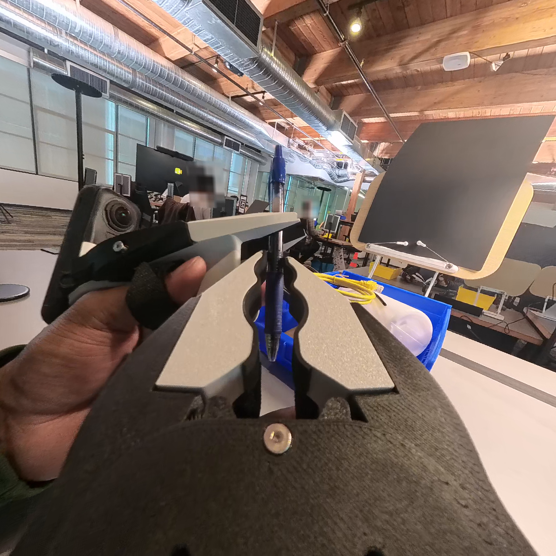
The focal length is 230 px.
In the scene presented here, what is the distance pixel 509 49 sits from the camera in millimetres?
2375

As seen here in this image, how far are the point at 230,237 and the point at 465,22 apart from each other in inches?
162.59

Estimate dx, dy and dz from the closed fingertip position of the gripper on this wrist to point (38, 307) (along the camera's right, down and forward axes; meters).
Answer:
(-0.347, 0.058, 0.187)

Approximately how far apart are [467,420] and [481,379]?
0.151 meters

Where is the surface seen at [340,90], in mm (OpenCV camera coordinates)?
(1154, -3482, 4332)

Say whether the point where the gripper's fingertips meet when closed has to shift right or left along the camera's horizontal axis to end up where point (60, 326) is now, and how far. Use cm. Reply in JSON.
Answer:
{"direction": "left", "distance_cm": 11.2}

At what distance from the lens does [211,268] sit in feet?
0.450

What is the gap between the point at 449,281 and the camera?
1.866m

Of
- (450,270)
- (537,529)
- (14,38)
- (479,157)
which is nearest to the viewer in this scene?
(537,529)

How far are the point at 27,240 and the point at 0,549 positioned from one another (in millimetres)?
4266

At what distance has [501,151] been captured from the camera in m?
0.533

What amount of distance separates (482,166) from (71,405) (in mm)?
789

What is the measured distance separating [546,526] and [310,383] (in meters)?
0.298

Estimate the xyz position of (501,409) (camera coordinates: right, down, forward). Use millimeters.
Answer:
(315, 185, 329)

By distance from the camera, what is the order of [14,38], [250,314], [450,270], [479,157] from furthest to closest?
[14,38] → [479,157] → [450,270] → [250,314]

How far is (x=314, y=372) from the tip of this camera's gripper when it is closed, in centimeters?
9.5

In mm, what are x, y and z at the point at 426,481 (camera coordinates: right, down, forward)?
(29, 39, 45)

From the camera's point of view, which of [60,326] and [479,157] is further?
[479,157]

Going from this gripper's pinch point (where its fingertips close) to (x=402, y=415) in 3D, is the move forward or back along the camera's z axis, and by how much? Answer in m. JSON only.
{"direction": "back", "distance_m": 0.093}

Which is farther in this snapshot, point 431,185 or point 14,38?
point 14,38

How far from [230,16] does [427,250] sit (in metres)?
2.924

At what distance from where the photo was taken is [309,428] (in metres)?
0.052

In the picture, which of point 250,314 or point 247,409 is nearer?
point 250,314

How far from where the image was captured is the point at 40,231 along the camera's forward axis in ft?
11.337

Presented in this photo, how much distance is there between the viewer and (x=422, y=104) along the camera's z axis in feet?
12.484

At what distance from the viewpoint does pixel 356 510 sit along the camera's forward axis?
41 mm

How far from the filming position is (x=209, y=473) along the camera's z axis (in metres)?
0.045
